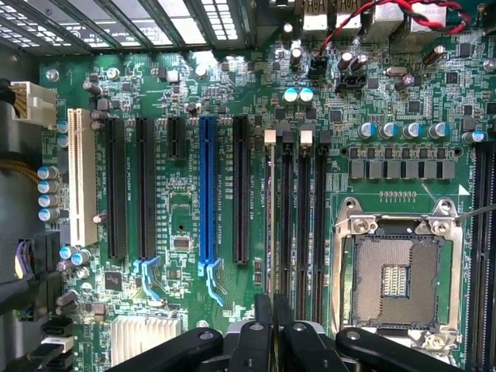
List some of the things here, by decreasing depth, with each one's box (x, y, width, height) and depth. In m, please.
- silver cylindrical capacitor: [56, 290, 22, 17], 0.203 m
- silver cylindrical capacitor: [71, 250, 20, 16], 0.199 m
- silver cylindrical capacitor: [38, 194, 22, 14], 0.197 m
- silver cylindrical capacitor: [37, 181, 22, 13], 0.196 m
- black memory slot: [104, 118, 23, 141], 0.193 m
- black memory slot: [136, 118, 20, 142], 0.189 m
- silver cylindrical capacitor: [83, 81, 19, 15], 0.186 m
- white expansion slot: [67, 108, 31, 138], 0.185 m
- black expansion slot: [467, 142, 29, 229], 0.183 m
- black expansion slot: [232, 115, 18, 150], 0.182 m
- silver cylindrical capacitor: [337, 52, 16, 19], 0.177 m
- silver cylindrical capacitor: [379, 122, 19, 17], 0.176 m
- silver cylindrical capacitor: [402, 122, 20, 18], 0.175 m
- black expansion slot: [312, 131, 19, 192], 0.174 m
- silver cylindrical capacitor: [428, 122, 22, 17], 0.173 m
- silver cylindrical capacitor: [350, 54, 18, 17], 0.173 m
- black expansion slot: [280, 132, 14, 166], 0.171 m
- silver cylindrical capacitor: [462, 130, 23, 14], 0.171 m
- silver cylindrical capacitor: [394, 74, 21, 17], 0.170 m
- silver cylindrical capacitor: [422, 45, 24, 21], 0.167 m

